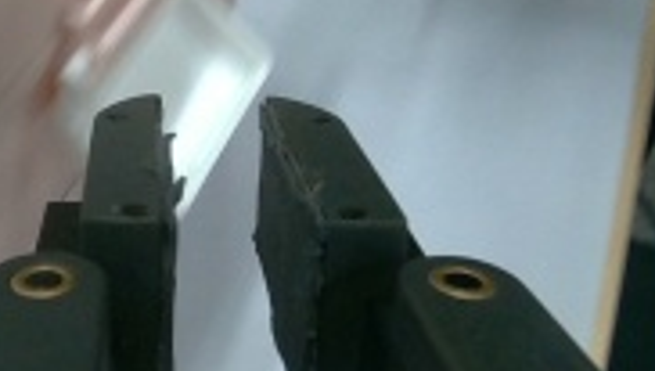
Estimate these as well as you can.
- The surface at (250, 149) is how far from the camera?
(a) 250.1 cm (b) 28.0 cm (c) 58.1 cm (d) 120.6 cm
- (b) 28.0 cm
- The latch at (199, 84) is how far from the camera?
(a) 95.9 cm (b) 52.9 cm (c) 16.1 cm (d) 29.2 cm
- (c) 16.1 cm
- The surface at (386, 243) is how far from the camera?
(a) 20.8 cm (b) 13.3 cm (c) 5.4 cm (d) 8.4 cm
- (d) 8.4 cm
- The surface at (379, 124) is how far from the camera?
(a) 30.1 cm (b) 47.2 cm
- (a) 30.1 cm
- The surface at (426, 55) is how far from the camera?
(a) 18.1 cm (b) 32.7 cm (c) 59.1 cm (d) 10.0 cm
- (b) 32.7 cm
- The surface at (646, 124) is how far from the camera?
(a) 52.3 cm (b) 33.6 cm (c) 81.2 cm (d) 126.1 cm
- (b) 33.6 cm
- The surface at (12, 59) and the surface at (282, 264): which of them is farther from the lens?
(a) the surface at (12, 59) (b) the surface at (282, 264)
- (a) the surface at (12, 59)
